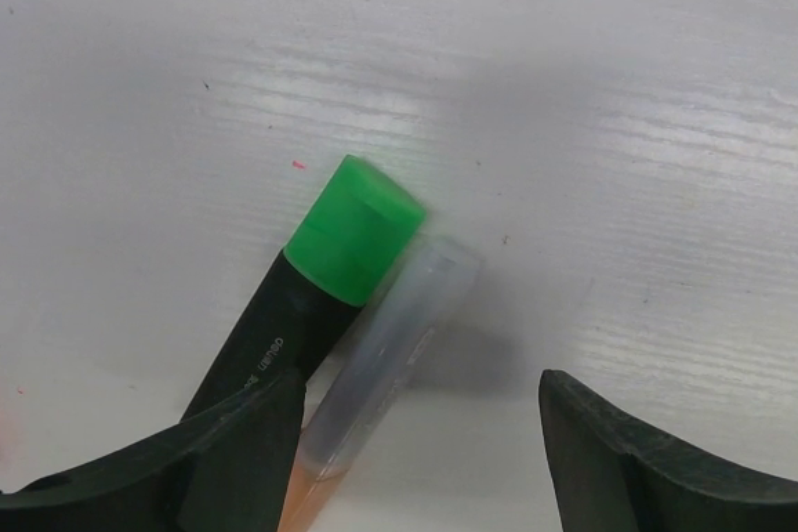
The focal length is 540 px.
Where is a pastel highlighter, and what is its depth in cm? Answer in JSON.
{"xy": [439, 277], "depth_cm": 14.8}
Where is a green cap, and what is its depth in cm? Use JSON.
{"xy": [362, 221], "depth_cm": 13.8}
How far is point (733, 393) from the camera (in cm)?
16.2
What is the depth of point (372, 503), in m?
0.18
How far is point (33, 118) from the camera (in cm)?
14.9
